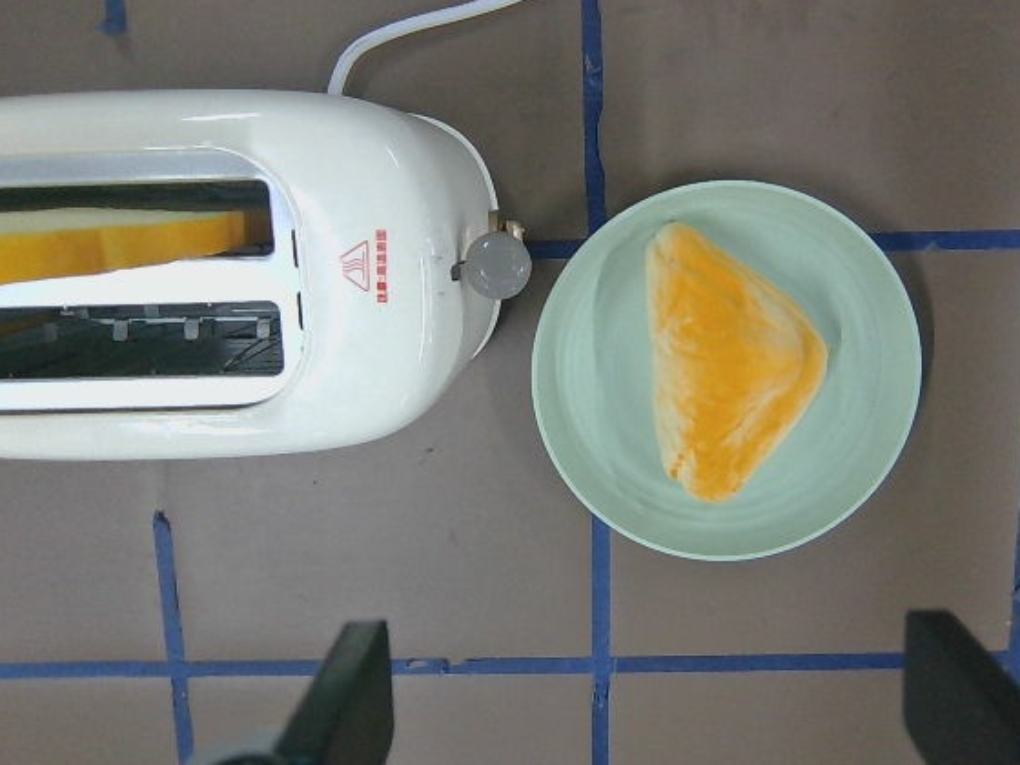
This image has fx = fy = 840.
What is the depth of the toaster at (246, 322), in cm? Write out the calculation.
Physical span ≈ 12.6 cm
Opposite edges: (246, 91), (246, 454)
Apparent span = 454 - 91 = 363 px
Distance from the camera = focal length × physical span / apparent span = 840 × 12.6 / 363 = 29.2 cm
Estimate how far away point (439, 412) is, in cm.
46.2
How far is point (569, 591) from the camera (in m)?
0.48
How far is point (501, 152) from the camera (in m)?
0.44
